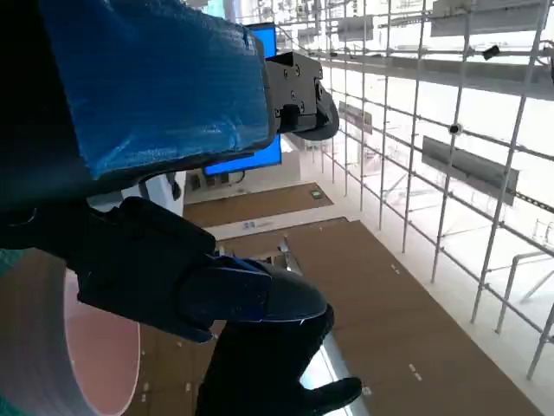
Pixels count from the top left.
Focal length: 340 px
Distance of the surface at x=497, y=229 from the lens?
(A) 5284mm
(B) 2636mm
(B)
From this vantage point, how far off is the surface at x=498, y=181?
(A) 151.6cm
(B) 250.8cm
(B)
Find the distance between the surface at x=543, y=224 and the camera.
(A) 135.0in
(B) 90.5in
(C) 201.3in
(B)
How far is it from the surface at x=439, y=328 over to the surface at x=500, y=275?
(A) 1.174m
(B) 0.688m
(B)
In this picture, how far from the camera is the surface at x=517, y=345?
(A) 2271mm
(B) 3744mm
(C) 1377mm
(A)
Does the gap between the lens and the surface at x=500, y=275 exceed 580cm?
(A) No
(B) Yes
(A)
